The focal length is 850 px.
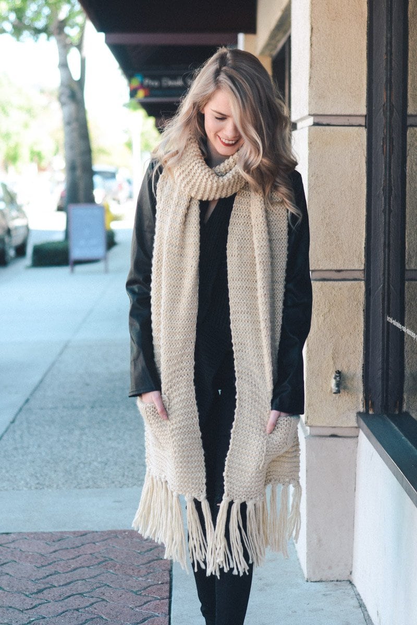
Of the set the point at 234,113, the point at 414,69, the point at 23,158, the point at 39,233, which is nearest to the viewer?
the point at 234,113

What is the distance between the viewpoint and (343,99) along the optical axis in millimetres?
3301

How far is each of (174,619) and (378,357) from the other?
1291 mm

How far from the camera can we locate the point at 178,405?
8.48 ft

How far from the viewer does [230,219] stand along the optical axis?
102 inches

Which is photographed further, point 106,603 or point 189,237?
point 106,603

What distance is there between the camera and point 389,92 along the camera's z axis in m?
3.21

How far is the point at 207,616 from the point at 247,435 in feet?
2.54

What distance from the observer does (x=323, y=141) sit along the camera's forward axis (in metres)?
3.32

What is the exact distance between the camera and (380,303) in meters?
3.34

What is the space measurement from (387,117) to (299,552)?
1.88m

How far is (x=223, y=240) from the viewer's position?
8.50 feet

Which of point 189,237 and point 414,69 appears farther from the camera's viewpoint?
point 414,69

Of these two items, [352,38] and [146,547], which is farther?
[146,547]

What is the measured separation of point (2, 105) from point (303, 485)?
6333 centimetres

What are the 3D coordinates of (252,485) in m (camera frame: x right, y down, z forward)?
(0.13, 0.52, 2.59)

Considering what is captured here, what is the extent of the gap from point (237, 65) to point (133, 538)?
2.46 m

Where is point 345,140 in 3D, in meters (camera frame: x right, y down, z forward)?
(0.53, -0.67, 3.32)

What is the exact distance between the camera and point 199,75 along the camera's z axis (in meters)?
2.51

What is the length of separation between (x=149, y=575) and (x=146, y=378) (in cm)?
144

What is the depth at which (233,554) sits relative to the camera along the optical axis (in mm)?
2611

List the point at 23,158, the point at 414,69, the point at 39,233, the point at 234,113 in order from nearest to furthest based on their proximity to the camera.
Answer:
the point at 234,113 < the point at 414,69 < the point at 39,233 < the point at 23,158

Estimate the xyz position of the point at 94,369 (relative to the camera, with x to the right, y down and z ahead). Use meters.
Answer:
(-1.05, 0.52, 7.84)
